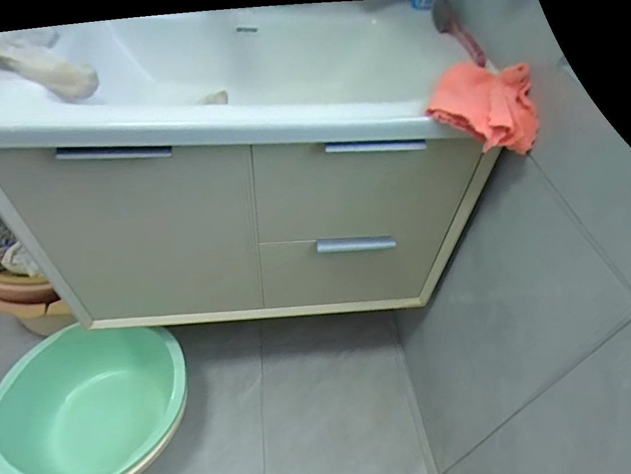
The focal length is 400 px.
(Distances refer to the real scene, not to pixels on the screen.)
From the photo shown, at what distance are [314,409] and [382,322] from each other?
1.057ft

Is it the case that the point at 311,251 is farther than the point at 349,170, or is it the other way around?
the point at 311,251

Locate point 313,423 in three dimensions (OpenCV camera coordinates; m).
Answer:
(-0.004, 0.494, 1.067)

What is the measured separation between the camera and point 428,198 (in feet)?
2.404

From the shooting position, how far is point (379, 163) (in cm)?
65.1

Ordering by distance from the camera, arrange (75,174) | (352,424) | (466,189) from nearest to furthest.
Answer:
(75,174) < (466,189) < (352,424)

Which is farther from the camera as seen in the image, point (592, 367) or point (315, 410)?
point (315, 410)

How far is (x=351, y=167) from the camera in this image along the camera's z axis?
644 millimetres

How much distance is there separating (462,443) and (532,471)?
0.264 meters

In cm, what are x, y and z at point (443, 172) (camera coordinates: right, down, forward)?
(21.8, -10.9, 68.4)

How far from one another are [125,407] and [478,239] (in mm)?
982

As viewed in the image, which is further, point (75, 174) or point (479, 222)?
point (479, 222)

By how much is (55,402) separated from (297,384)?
63.3 cm

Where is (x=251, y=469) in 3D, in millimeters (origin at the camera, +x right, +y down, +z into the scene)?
(-156, 567, 987)

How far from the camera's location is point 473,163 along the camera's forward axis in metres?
0.661

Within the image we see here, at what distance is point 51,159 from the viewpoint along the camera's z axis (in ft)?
1.847

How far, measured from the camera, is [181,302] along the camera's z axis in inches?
34.37

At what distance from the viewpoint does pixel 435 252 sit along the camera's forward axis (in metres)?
0.831

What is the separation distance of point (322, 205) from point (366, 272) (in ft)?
0.741

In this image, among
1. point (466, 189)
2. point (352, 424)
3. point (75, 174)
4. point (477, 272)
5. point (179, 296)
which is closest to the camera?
point (75, 174)

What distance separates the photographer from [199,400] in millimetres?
1084

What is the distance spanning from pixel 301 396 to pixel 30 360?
705mm

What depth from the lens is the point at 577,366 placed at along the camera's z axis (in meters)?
0.520
